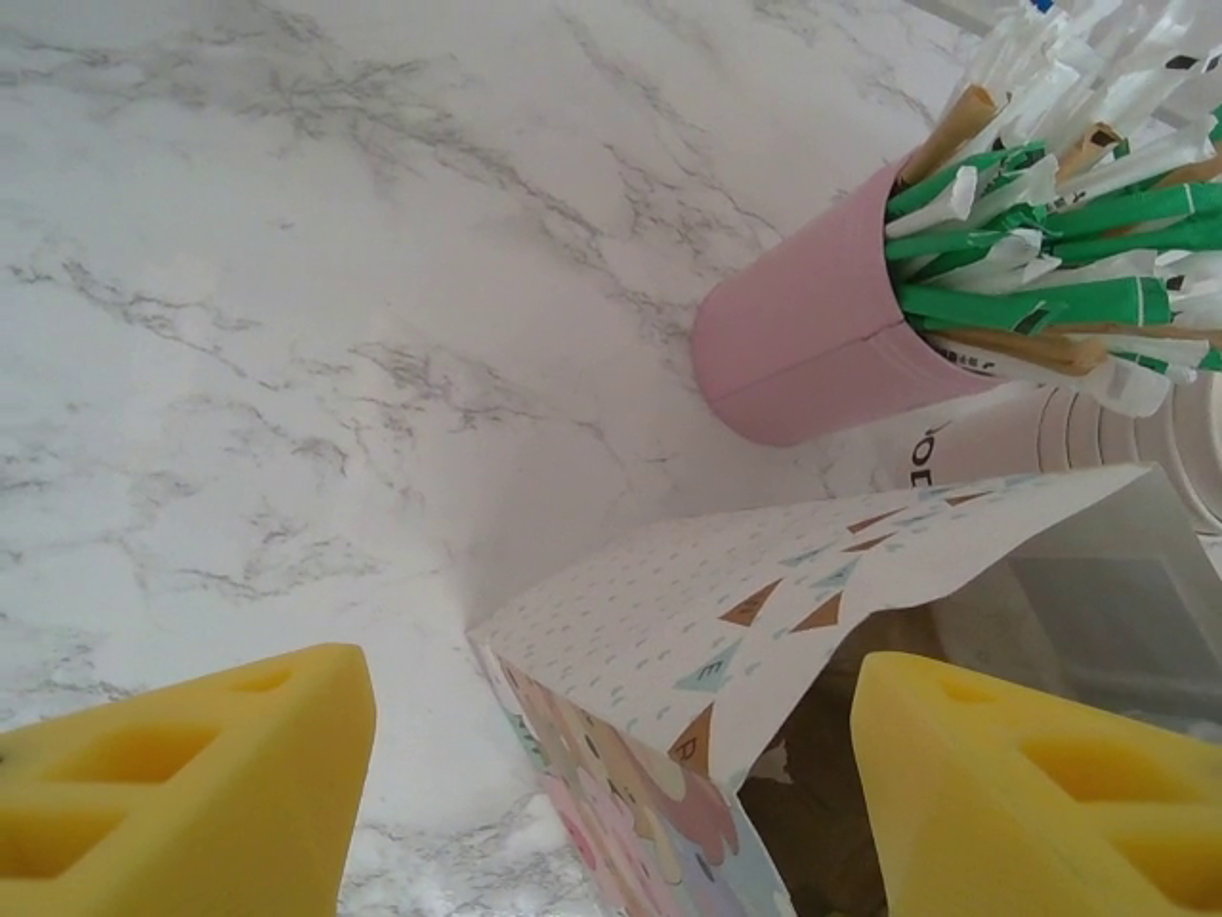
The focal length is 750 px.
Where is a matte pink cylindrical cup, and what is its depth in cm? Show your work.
Pixel: (808, 352)
Endpoints: (784, 243), (864, 422)
Span in pixels = √((864 − 784)² + (422 − 243)²) = 196 px
Actual span ≈ 9.3 cm
Depth = focal length × actual span ÷ span in pixels = 750 × 9.3 ÷ 196 = 35.6 cm
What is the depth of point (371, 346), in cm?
36.0
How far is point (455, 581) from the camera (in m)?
0.359
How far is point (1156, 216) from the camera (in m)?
0.267
